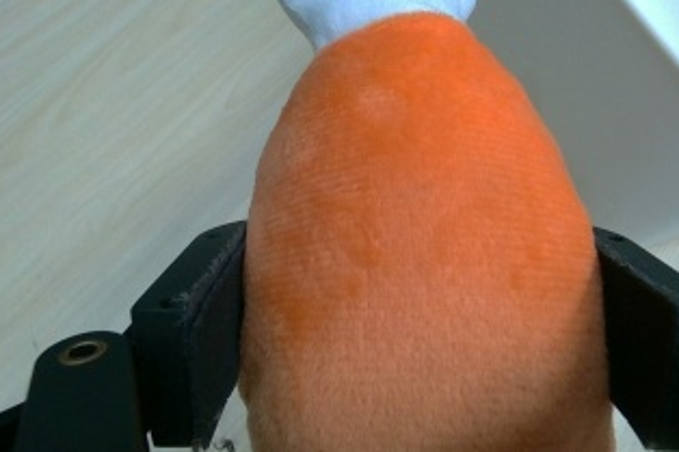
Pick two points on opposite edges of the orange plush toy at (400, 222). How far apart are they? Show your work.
Actual size ≈ 5.7 cm
Endpoints: (249, 222), (587, 222)
Apparent size = 587 - 249 = 338 px
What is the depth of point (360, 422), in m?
0.06
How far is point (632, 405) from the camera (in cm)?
7.6
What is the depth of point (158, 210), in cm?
25.9
